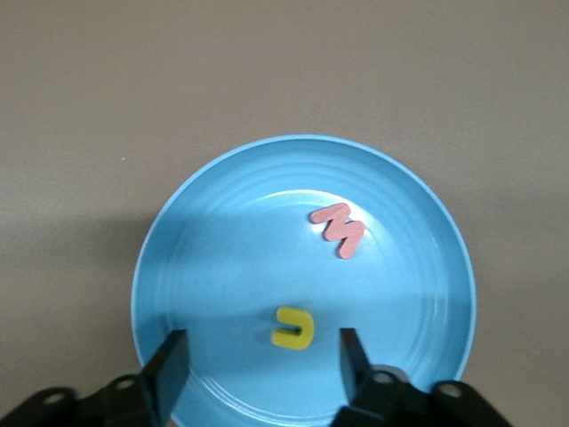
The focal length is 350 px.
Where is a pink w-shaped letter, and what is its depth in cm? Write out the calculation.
Position in the image: (339, 230)
Opposite edges: (324, 207), (356, 246)
Size in the image = sqrt((356 - 324)^2 + (246 - 207)^2) = 50 px
Real size ≈ 3.1 cm
Distance from the camera = focal length * real size / size in the image = 350 * 3.1 / 50 = 21.7 cm
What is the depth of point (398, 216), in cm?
21.0
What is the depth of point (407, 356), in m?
0.211
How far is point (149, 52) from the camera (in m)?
0.217
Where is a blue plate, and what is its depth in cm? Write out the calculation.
Position in the image: (234, 251)
Opposite edges: (133, 282), (473, 279)
Size in the image = sqrt((473 - 133)^2 + (282 - 279)^2) = 340 px
Real size ≈ 19.3 cm
Distance from the camera = focal length * real size / size in the image = 350 * 19.3 / 340 = 19.9 cm
